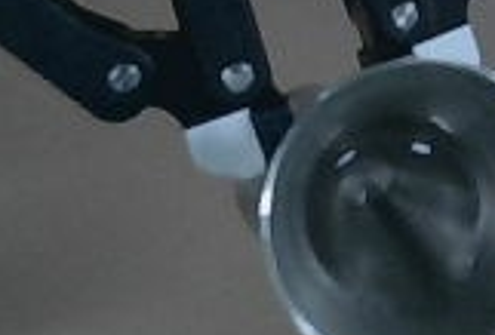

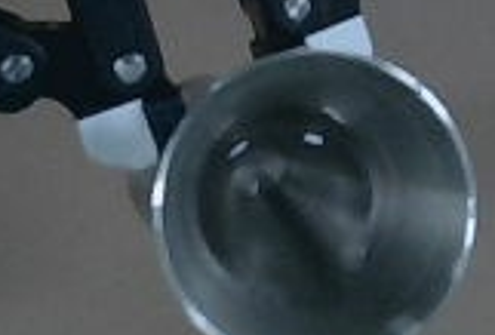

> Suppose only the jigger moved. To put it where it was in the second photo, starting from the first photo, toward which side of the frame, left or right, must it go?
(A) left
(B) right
A
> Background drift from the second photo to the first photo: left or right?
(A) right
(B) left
A
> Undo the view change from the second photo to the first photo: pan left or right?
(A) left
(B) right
B
